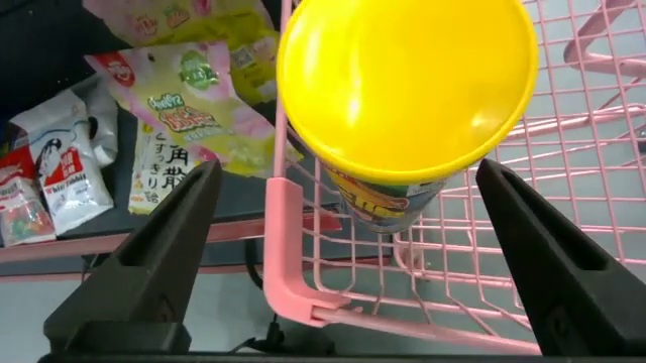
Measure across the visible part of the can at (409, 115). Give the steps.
Actual size ≈ 5.8 cm
Edges: (288, 115), (521, 115)
Size in the image = 521 - 288 = 233 px
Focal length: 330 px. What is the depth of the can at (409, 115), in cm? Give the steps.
Distance = focal length * actual size / size in the image = 330 * 5.8 / 233 = 8.2 cm
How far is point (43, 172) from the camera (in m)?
0.55
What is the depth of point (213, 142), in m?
0.38
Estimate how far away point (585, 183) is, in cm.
75.5
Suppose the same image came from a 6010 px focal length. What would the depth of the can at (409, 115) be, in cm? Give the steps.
Distance = focal length * actual size / size in the image = 6010 * 5.8 / 233 = 149.6 cm
